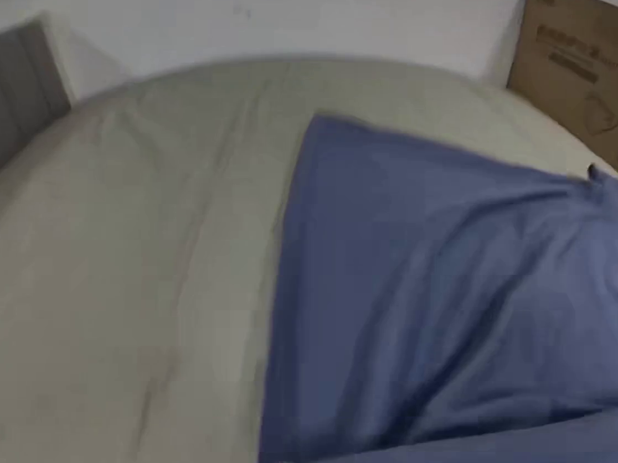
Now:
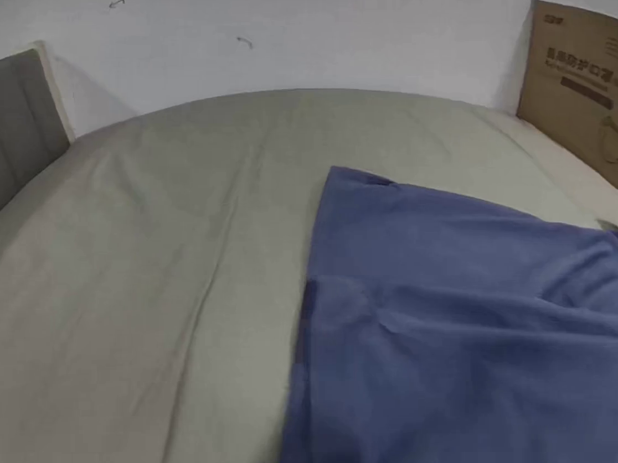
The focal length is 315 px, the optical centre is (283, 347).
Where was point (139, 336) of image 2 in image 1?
[152, 230]
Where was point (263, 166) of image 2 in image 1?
[257, 114]
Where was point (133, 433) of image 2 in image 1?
[146, 294]
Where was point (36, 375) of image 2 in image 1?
[58, 270]
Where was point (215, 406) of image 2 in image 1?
[214, 269]
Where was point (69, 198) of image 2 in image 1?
[80, 145]
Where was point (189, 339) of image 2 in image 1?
[194, 229]
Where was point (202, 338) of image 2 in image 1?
[206, 227]
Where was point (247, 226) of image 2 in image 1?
[243, 155]
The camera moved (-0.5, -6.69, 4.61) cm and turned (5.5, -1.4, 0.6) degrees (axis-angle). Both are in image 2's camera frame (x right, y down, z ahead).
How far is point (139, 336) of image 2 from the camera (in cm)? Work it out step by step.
In image 1: (152, 230)
Lens distortion: too large to triangulate
Depth by eye: about 20.8 cm
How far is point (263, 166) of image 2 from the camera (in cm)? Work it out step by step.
In image 1: (257, 114)
Lens distortion: too large to triangulate
Depth by eye: about 35.0 cm
